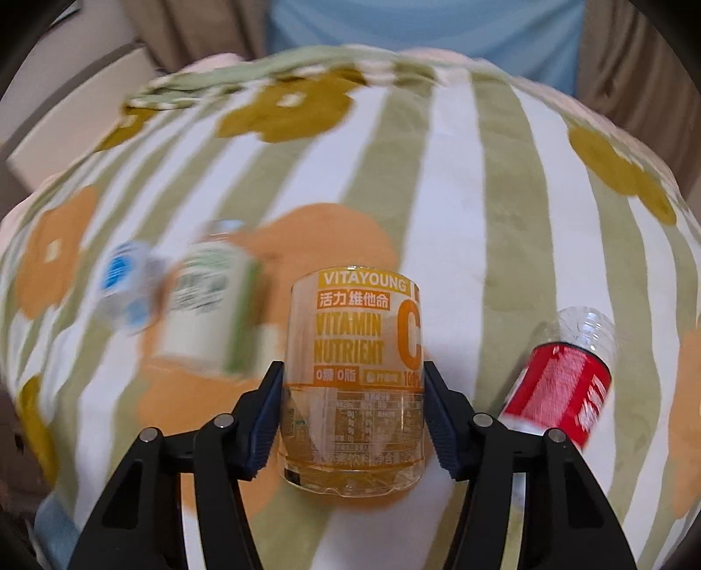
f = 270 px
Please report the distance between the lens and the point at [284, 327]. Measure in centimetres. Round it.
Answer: The camera is 20 cm from the point at [284, 327].
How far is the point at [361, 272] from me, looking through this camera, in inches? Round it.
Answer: Roughly 4 in.
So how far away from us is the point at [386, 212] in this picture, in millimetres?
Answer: Looks like 235 mm.
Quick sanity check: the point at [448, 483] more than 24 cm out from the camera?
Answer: nope
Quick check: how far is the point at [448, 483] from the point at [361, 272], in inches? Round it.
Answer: Best guess: 6 in.
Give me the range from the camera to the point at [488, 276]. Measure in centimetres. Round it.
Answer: It's 20 cm away.
